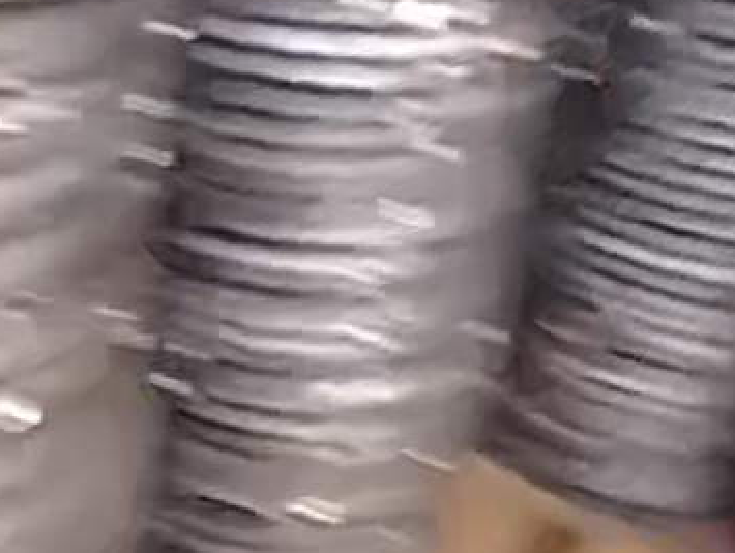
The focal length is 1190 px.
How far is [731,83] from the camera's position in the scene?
1.251m

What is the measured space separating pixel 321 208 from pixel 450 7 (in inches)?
7.61

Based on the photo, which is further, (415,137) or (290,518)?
(290,518)

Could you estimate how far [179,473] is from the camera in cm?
109.8

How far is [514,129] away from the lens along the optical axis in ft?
3.205

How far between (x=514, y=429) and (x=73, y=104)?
0.989 meters

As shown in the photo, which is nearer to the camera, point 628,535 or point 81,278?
point 81,278

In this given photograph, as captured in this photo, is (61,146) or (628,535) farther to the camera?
(628,535)

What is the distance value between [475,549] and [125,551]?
0.754 m

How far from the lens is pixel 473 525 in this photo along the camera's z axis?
1.531 metres

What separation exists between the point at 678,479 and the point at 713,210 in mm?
316

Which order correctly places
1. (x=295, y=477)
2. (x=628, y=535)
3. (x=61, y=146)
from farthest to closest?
1. (x=628, y=535)
2. (x=295, y=477)
3. (x=61, y=146)

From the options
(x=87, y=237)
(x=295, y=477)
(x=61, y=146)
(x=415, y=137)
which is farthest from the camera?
(x=295, y=477)

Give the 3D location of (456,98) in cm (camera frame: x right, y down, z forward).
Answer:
(6.9, -14.0, 94.7)

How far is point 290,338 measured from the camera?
3.382ft

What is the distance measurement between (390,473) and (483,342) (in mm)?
162

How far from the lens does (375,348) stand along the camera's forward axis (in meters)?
1.042

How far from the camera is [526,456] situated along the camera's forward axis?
4.924ft

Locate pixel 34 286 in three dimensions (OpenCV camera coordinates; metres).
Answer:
(-0.186, 0.006, 0.649)

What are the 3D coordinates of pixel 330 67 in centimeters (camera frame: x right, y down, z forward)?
(-2.9, -16.3, 92.2)

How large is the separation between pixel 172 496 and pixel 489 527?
539 millimetres

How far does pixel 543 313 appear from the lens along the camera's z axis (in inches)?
57.00

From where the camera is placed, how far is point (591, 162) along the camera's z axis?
1.336 metres
